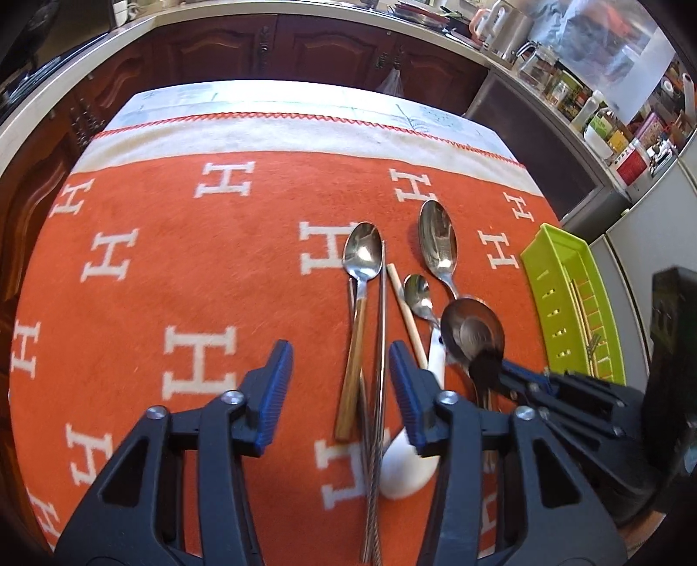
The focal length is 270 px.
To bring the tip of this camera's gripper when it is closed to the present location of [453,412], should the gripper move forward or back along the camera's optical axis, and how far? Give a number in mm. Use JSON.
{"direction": "back", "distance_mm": 62}

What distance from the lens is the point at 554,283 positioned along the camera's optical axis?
19.4 cm

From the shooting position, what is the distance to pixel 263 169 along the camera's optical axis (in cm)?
21.3

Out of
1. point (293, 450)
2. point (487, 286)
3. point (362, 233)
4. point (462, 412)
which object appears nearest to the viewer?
point (462, 412)

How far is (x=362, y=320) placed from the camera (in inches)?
6.29

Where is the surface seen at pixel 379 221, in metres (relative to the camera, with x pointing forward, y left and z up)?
(0.213, -0.031, 0.043)

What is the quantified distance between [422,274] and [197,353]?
165 millimetres

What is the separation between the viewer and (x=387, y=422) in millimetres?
142

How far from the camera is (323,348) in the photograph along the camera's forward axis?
156 millimetres

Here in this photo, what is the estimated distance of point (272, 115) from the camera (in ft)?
0.84

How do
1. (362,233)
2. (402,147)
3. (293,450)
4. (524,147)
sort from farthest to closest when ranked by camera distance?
(524,147)
(402,147)
(362,233)
(293,450)

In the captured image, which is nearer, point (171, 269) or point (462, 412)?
point (462, 412)

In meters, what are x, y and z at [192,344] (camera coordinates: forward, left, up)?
(0.137, 0.087, -0.041)

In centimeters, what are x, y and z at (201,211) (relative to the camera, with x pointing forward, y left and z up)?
(18.0, 10.5, 4.8)

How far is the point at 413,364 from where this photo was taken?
99 mm

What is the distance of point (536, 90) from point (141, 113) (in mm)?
1153

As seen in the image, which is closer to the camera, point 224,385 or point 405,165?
point 224,385

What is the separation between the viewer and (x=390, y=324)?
0.17m

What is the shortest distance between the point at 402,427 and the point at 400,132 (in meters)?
0.31

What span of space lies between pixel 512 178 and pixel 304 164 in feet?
1.04

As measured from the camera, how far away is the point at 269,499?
0.346 feet

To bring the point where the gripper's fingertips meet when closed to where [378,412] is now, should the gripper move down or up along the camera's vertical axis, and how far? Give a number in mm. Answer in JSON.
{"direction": "down", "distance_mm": 46}

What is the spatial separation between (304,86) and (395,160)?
19.8 cm

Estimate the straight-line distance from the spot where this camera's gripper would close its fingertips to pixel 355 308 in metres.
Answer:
0.04

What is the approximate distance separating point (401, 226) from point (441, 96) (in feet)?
3.03

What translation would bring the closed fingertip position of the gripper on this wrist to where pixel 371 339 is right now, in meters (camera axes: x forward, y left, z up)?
(0.035, -0.020, -0.006)

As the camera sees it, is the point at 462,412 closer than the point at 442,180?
Yes
